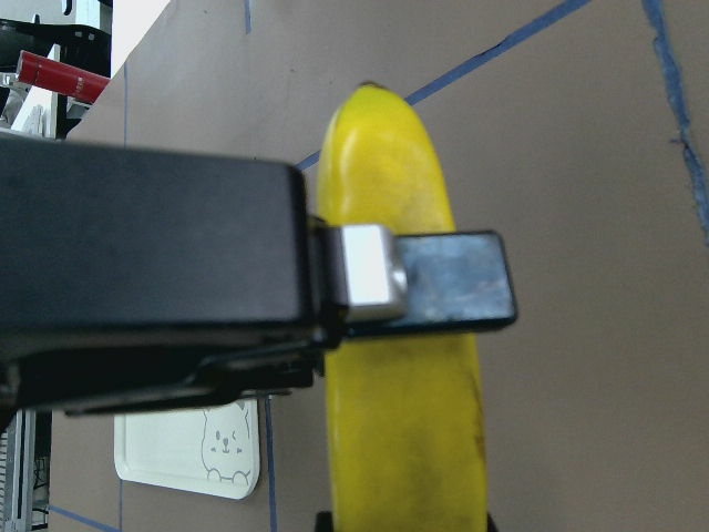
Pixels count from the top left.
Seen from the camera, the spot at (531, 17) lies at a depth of 33.9 cm.
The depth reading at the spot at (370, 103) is 13.0 cm.
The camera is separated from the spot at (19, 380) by 8.3 cm.
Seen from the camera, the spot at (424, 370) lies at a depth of 11.3 cm.
